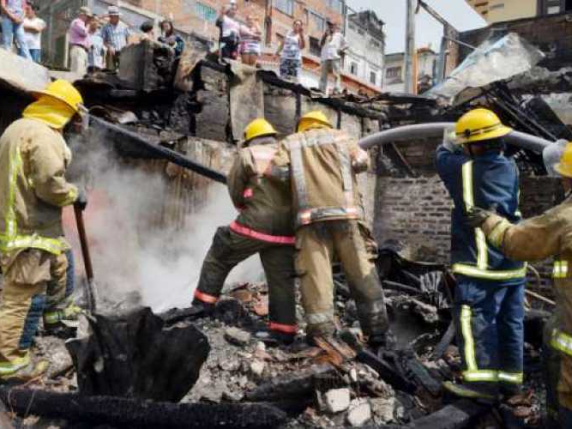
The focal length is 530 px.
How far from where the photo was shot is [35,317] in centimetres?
369

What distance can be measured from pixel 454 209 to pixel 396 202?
612 centimetres

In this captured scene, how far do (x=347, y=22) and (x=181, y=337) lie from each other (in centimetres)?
3799

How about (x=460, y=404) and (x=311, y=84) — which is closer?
(x=460, y=404)

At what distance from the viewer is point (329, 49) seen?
38.2 feet

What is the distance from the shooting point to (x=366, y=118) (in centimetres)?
930

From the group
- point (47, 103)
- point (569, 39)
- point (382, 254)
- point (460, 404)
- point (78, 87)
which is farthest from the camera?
point (569, 39)

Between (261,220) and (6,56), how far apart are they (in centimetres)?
277

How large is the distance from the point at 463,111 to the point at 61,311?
24.1 ft

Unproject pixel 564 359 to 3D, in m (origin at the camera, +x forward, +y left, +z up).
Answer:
(2.79, -1.50, -0.78)

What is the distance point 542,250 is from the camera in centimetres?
282

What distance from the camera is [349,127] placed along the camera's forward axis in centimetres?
889

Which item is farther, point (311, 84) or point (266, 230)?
point (311, 84)

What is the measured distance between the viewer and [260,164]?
4.32 metres

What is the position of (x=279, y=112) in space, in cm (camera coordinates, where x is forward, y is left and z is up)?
(741, 10, 143)

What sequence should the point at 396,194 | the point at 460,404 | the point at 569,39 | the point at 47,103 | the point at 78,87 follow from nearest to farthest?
the point at 460,404
the point at 47,103
the point at 78,87
the point at 396,194
the point at 569,39

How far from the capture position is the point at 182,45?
6.72 metres

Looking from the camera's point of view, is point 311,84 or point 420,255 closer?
point 420,255

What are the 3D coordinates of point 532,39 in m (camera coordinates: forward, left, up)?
(12.30, -5.82, 4.14)

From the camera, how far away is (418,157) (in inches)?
376

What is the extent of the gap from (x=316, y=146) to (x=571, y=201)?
1993 millimetres

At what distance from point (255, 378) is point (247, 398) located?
43cm

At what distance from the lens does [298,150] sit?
4253 millimetres
